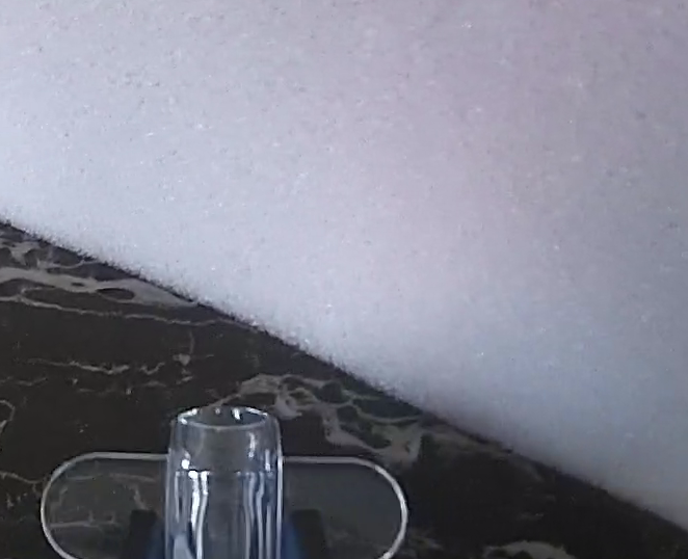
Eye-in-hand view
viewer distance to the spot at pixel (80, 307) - 16 centimeters
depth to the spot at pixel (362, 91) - 10 centimeters
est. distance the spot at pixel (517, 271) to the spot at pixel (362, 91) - 4 centimeters
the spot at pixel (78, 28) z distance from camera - 11 centimeters
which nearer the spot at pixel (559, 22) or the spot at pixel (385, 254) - The spot at pixel (559, 22)
